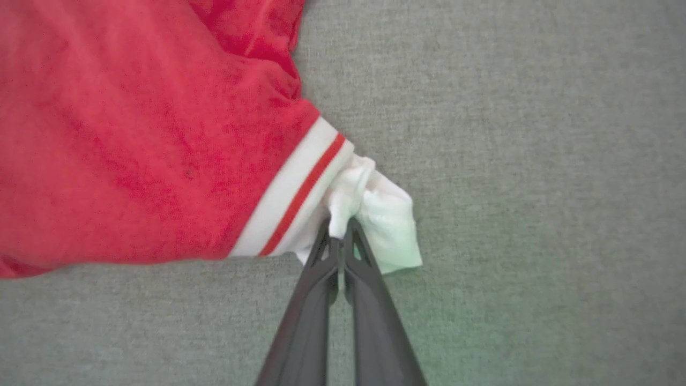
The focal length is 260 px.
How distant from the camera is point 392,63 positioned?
4.31 inches

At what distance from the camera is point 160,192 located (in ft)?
0.279

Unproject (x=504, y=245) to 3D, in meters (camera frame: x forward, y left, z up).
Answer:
(0.099, -0.062, -0.021)

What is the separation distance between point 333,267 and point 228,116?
57 millimetres

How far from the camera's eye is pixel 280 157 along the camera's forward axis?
0.272 feet

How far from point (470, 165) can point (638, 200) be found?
0.066 metres

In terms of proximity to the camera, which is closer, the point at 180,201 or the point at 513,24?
the point at 180,201

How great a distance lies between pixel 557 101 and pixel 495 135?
0.100ft

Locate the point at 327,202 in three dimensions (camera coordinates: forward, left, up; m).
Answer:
(0.090, 0.005, -0.004)

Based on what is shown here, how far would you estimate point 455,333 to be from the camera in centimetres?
10.0

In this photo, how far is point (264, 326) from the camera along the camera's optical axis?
0.103 meters

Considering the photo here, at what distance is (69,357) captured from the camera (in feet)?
0.351

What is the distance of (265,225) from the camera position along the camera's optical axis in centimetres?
8.3

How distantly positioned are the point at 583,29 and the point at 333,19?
4.34 inches

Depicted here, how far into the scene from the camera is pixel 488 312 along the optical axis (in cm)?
9.9

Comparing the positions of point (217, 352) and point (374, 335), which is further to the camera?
point (217, 352)

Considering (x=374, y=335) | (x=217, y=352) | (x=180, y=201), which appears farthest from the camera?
(x=217, y=352)

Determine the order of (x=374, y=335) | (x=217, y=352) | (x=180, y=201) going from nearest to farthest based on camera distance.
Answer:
(x=374, y=335) < (x=180, y=201) < (x=217, y=352)

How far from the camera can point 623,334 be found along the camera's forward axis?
0.319 ft

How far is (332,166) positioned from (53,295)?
0.441 ft

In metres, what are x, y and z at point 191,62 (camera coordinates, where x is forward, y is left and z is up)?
(0.088, 0.050, 0.044)

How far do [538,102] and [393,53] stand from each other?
0.062 metres

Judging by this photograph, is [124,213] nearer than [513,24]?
Yes
